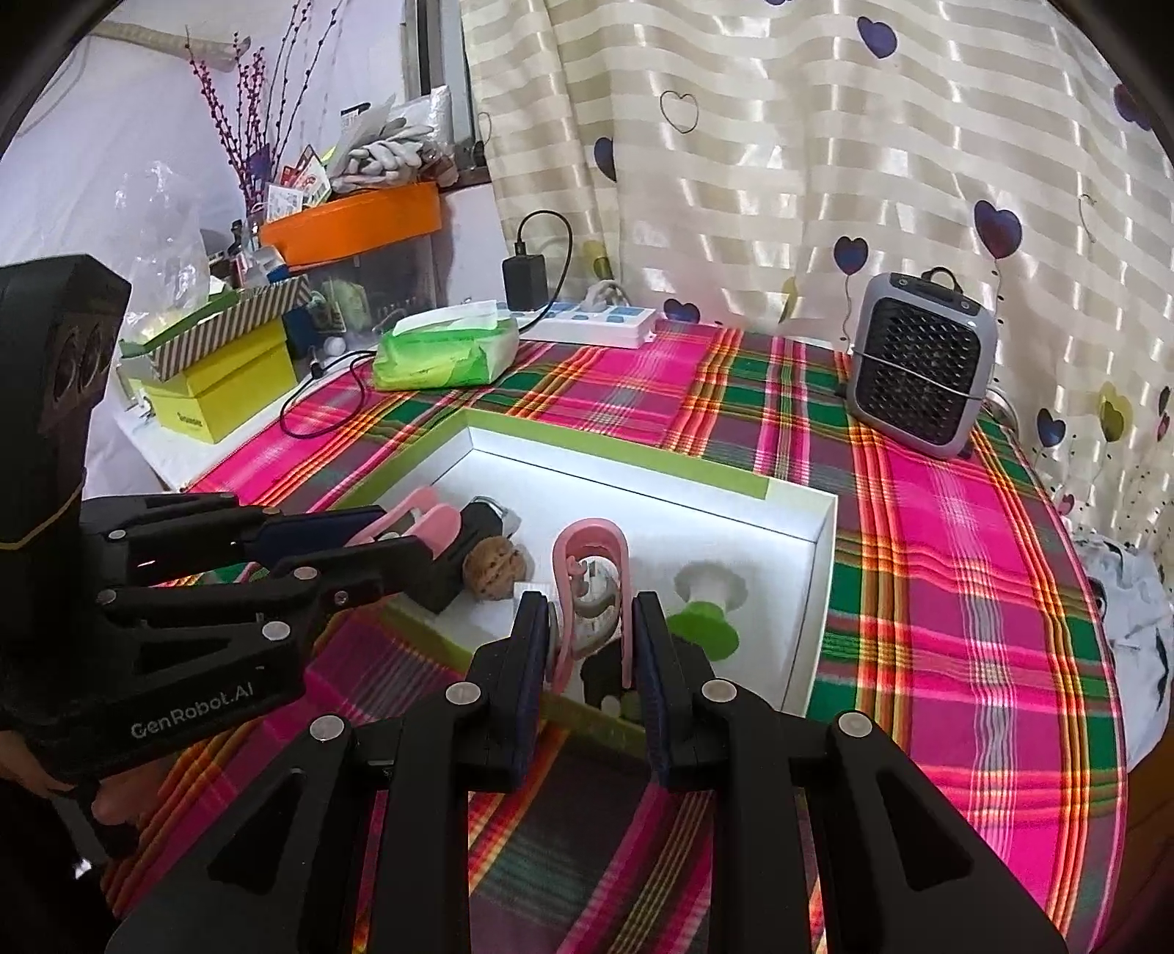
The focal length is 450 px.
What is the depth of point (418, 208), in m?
0.49
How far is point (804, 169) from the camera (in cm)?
34.3
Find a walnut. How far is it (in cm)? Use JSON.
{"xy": [495, 569], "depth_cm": 19.9}
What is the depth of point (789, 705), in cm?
14.8
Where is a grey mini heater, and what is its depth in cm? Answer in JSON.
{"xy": [920, 362], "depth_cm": 26.0}
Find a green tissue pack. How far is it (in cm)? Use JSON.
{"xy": [444, 348], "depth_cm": 39.3}
